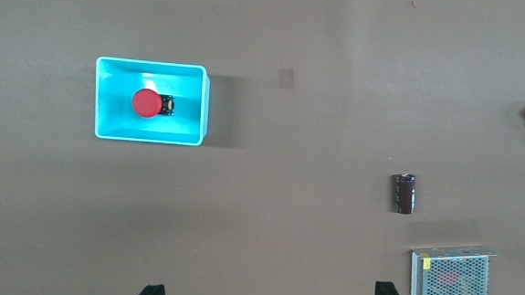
[request] Jaw opening for the red button? I need it in inches. Digits only.
[reply] 1.5
